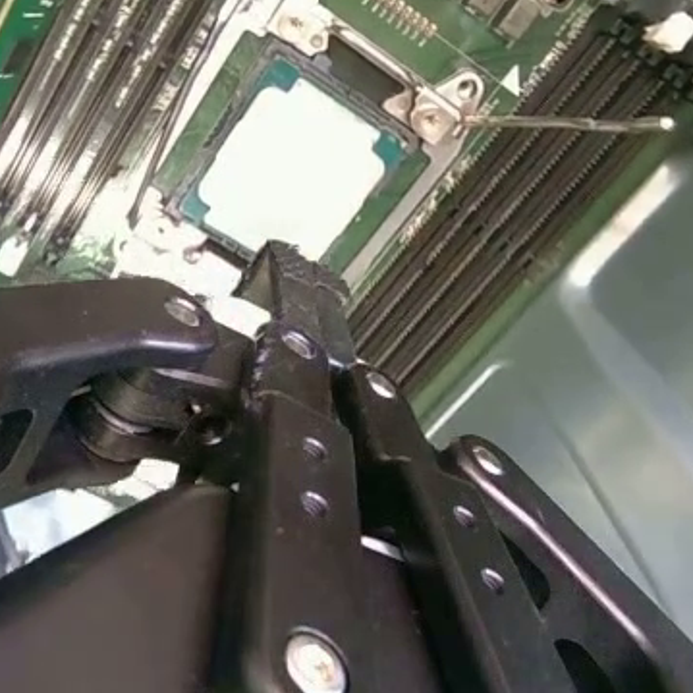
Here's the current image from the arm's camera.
### For an observer opposite the camera and looking at it, does the cpu appear to the left of the thin locking lever?
no

### Would it be false to say the cpu is to the right of the thin locking lever from the camera's view?
yes

